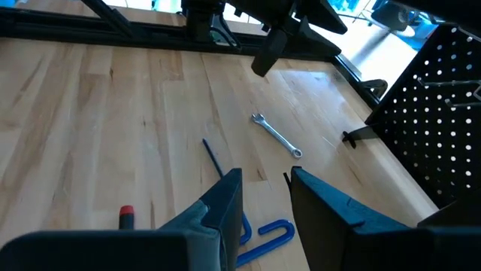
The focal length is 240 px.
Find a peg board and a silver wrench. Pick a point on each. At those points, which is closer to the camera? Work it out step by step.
Peg board: at (428, 132), depth ≈ 37.3 cm
Silver wrench: at (258, 117), depth ≈ 42.7 cm
Comparison: 37.3 < 42.7
Closer: peg board
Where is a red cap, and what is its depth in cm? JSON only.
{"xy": [128, 208], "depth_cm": 26.4}
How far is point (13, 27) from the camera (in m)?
0.418
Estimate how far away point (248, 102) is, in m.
0.457
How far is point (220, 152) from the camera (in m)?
0.359
